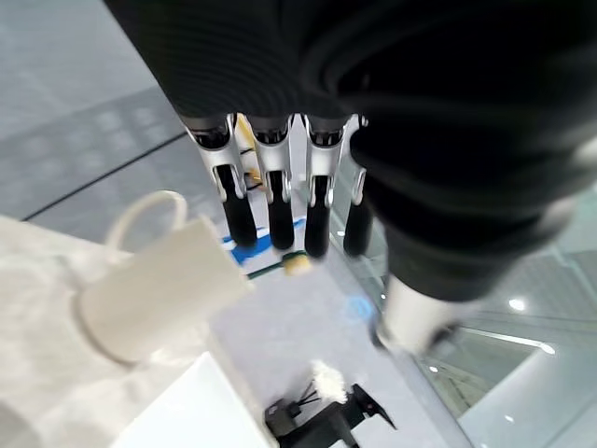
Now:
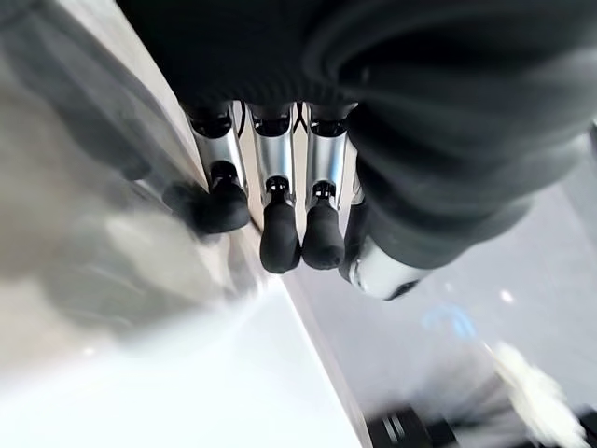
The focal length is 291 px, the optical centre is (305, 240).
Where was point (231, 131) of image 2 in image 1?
on the gripper
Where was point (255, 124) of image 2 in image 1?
on the gripper
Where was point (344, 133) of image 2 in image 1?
on the gripper
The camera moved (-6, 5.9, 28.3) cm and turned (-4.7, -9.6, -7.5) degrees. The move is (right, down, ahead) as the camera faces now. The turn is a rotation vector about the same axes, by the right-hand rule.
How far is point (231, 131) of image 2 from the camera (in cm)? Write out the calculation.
In image 1: it moves with the camera, so can't triangulate
Depth by eye ~ 11.9 cm
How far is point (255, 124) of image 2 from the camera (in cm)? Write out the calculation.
In image 1: it moves with the camera, so can't triangulate
Depth by eye ~ 13.1 cm
